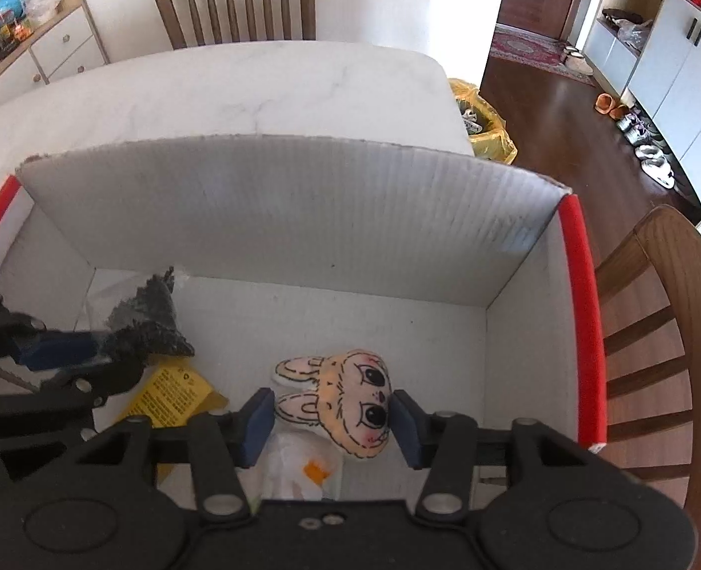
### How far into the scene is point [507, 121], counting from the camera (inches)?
roughly 59.5 inches

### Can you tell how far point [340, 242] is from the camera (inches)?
roughly 7.1 inches

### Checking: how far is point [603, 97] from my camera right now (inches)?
roughly 64.7 inches

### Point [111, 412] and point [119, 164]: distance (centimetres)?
roughly 14.4 centimetres

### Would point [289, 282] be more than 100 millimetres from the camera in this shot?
yes

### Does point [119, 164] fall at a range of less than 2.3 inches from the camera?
no

